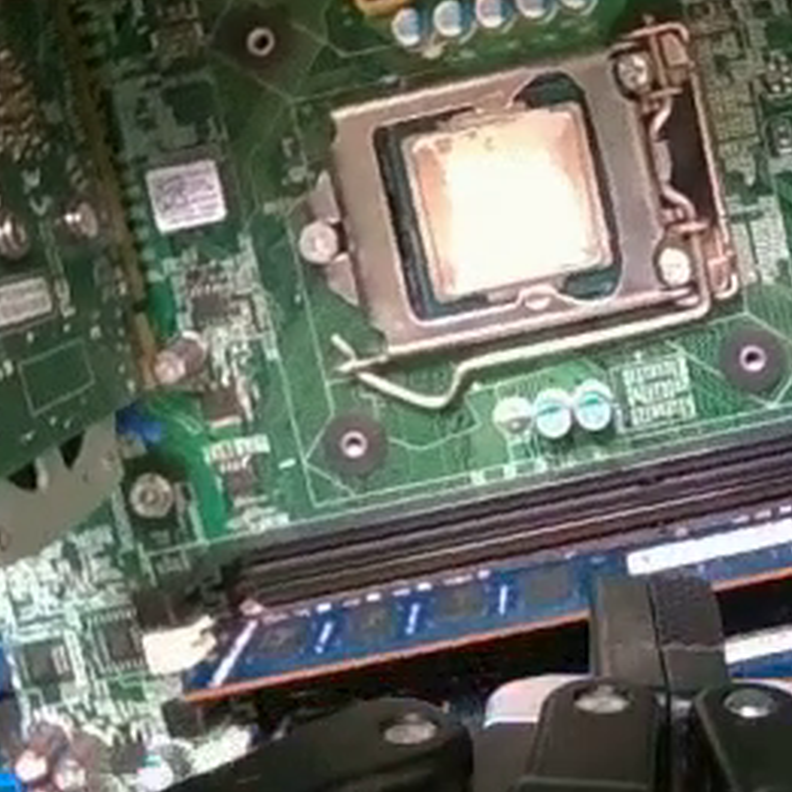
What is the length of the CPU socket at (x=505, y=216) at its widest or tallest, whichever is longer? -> ~7.3 centimetres.
